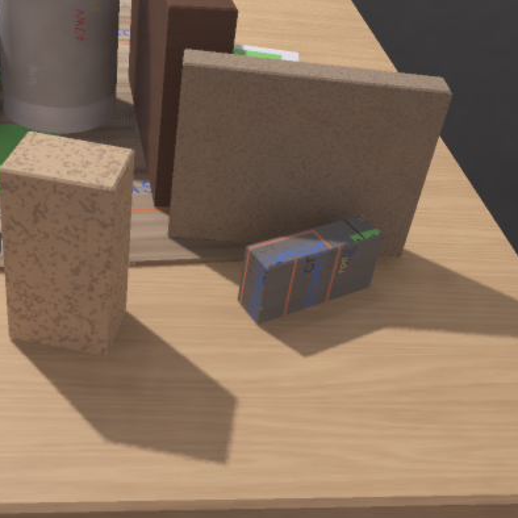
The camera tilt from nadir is 52 degrees.
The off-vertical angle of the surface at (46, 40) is 0 degrees.
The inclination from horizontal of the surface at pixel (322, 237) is 0 degrees.
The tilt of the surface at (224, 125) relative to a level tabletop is 90 degrees.
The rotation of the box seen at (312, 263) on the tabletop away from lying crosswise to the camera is 32 degrees.
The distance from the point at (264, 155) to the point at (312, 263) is 1.9 inches.
